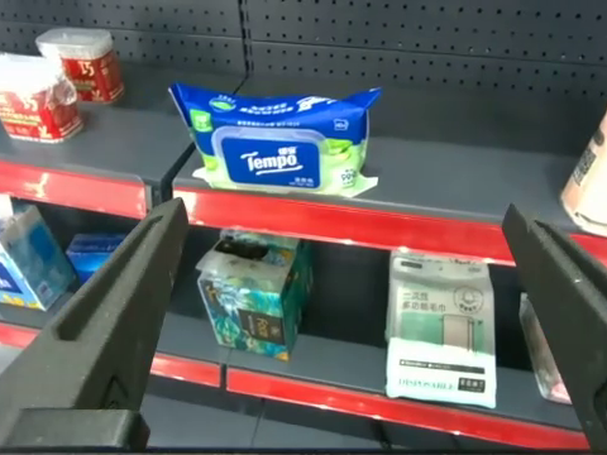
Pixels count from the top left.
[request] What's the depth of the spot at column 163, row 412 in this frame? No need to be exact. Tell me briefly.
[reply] Estimated at 103 centimetres.
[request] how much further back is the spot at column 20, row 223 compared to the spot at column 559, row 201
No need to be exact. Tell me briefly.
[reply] Approximately 29 centimetres.
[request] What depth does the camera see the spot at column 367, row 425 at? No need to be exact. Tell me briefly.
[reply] That's 99 centimetres.
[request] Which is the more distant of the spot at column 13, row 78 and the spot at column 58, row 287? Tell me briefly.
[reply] the spot at column 58, row 287
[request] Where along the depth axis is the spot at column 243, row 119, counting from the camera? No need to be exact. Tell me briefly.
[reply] Somewhere near 39 centimetres.
